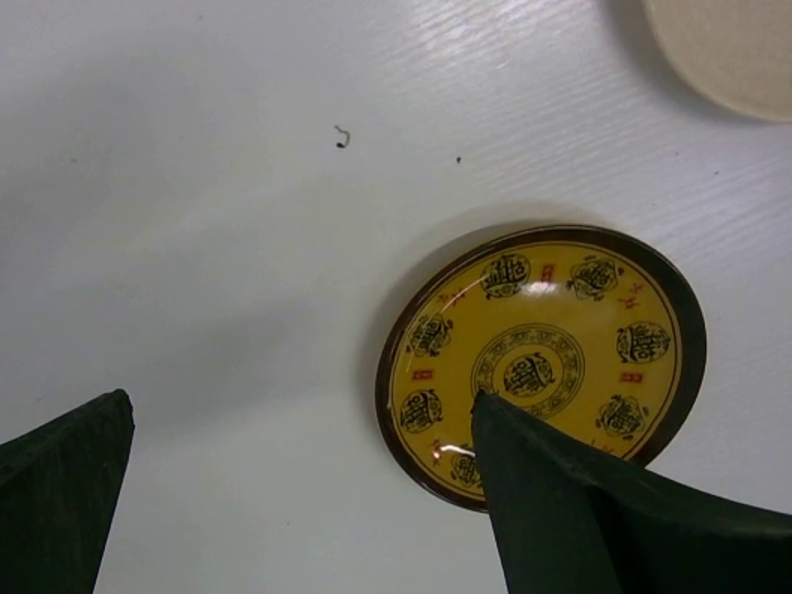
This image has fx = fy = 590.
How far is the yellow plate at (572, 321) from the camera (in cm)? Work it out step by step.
Actual size ≈ 14.9 cm
Edges: (377, 405), (701, 315)
Size in the image = sqrt((701 - 377)^2 + (405 - 315)^2) = 336 px
Distance from the camera = focal length * actual size / size in the image = 590 * 14.9 / 336 = 26.2 cm
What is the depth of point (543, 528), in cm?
10.2
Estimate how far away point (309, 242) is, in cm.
25.6
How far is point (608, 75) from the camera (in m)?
0.23
